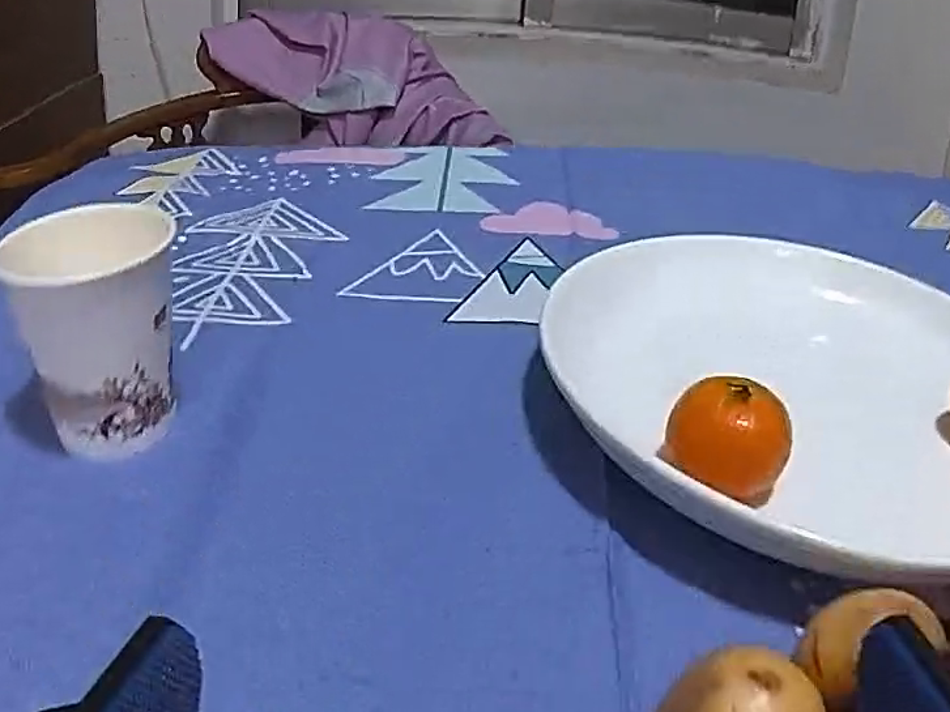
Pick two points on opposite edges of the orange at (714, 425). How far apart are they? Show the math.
Physical size ~ 4.5 cm
Opposite edges: (673, 405), (787, 462)
Size in the image = sqrt((787 - 673)**2 + (462 - 405)**2) = 127 px
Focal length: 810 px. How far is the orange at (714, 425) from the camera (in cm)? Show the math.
Distance from the camera = focal length * physical size / size in the image = 810 * 4.5 / 127 = 28.7 cm
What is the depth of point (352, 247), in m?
0.462
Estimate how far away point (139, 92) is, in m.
1.282
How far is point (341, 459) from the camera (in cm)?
30.2
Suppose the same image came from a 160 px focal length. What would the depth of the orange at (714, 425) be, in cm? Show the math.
Distance from the camera = focal length * physical size / size in the image = 160 * 4.5 / 127 = 5.7 cm
